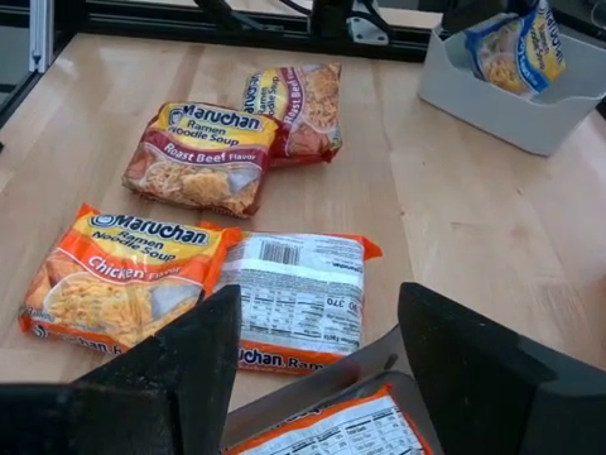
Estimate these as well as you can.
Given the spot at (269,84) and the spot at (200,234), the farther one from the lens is the spot at (269,84).
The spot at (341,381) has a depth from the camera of 10 inches.
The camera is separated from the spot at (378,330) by 12 inches.
